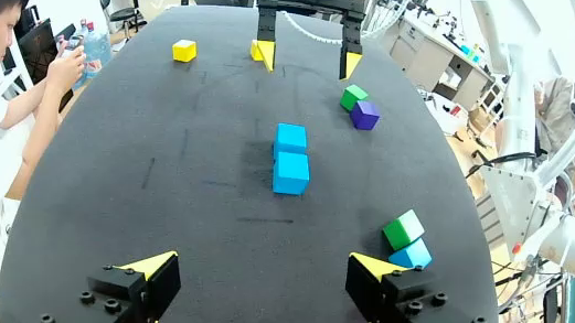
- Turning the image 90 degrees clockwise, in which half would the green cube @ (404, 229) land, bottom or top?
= bottom
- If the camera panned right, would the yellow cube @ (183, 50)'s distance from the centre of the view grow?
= yes
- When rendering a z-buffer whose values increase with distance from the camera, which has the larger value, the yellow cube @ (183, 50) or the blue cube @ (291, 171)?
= the yellow cube
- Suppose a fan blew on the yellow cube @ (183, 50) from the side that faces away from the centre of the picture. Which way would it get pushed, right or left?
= right
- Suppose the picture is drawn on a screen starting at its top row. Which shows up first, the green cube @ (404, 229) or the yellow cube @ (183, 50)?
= the yellow cube
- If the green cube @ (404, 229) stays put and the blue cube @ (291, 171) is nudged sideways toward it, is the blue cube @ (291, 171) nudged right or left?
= right
